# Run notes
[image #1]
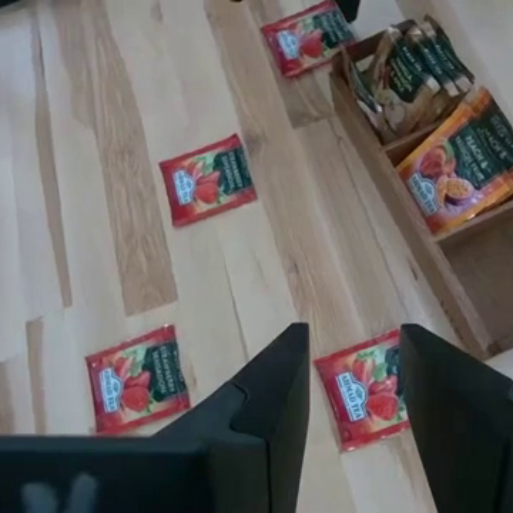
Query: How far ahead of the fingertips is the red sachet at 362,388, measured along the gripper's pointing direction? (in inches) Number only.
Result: 6.9
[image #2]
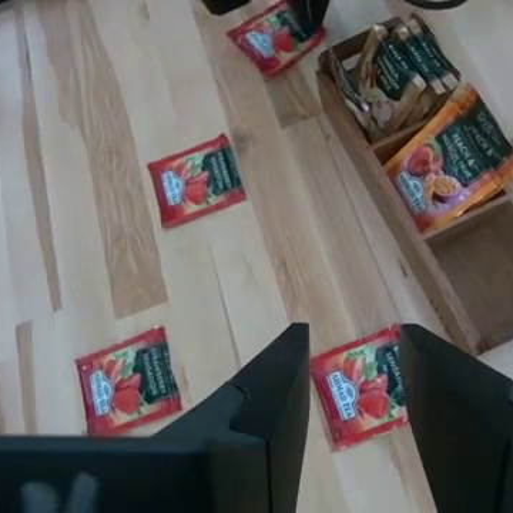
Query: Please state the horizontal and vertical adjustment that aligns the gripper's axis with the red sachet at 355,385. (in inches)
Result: 0.8 right, then 5.5 down
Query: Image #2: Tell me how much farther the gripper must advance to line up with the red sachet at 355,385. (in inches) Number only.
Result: 6.9
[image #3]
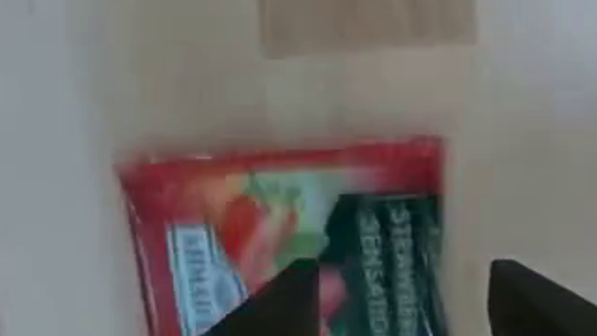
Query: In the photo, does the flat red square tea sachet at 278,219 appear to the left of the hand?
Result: Yes.
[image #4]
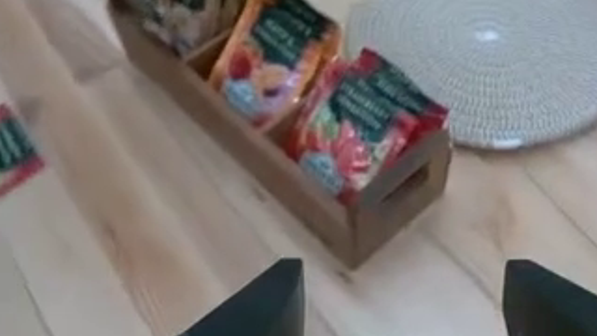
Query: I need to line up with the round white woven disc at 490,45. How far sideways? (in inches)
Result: 3.5 right
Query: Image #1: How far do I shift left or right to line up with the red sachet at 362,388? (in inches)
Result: 1.0 right
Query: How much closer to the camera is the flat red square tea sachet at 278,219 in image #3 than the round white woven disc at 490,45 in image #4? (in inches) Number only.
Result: 11.5
